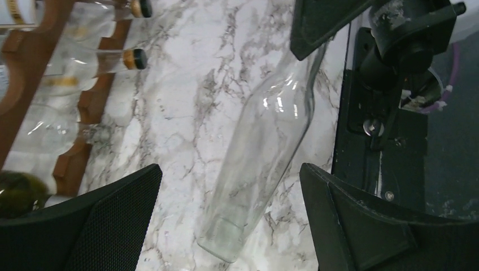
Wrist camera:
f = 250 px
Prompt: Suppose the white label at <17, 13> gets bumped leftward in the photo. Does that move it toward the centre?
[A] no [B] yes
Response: A

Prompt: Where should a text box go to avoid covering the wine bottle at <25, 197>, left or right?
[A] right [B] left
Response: A

